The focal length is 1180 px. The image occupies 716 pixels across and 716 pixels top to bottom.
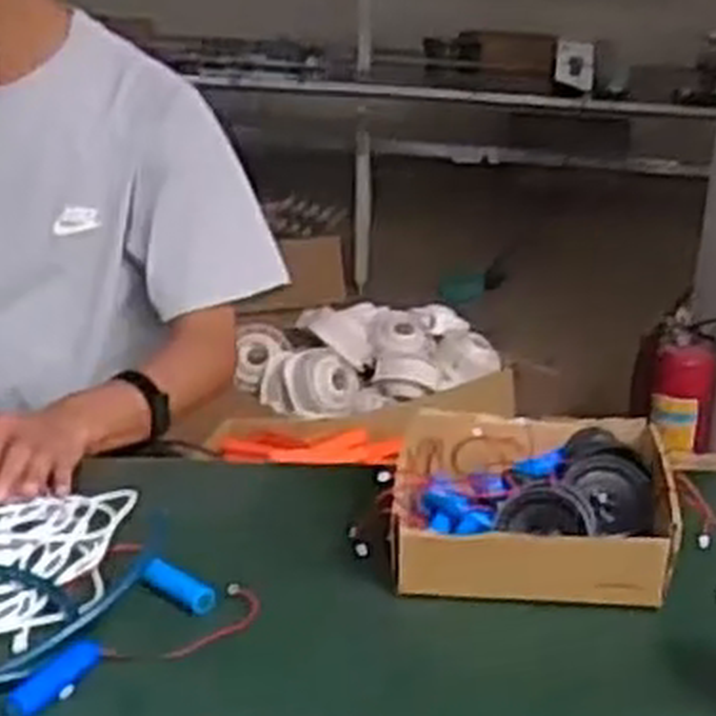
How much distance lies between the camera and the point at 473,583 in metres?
0.83

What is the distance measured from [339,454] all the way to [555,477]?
72.0cm

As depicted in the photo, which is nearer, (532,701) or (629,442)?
(532,701)

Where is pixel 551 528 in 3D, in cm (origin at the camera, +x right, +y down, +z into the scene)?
(14.2, 12.5, 86.0)

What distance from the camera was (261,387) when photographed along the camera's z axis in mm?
2202

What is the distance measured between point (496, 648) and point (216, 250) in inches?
22.81

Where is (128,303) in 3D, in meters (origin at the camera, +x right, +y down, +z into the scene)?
(-0.229, -0.051, 1.270)

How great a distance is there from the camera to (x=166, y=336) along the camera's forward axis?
1268mm

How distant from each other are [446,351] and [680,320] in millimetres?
631

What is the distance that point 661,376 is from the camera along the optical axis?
2.63 m

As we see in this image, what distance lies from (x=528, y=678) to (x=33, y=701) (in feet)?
1.07

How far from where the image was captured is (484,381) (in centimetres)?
237.1

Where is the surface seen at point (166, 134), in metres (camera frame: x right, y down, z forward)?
(-0.182, -0.215, 1.239)

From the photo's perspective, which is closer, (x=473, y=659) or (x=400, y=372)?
(x=473, y=659)

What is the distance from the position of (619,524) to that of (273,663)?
30.7cm

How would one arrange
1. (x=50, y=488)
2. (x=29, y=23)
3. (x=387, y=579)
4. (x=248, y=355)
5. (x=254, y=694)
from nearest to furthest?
(x=254, y=694) < (x=387, y=579) < (x=50, y=488) < (x=29, y=23) < (x=248, y=355)

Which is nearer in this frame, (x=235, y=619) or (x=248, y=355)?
(x=235, y=619)

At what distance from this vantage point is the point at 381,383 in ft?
7.38

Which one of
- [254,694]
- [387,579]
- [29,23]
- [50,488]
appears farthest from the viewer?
[29,23]

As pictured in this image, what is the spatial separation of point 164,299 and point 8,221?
0.558 feet

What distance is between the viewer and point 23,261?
128.6cm

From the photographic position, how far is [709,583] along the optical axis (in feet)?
2.81

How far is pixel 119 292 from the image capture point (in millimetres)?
1271
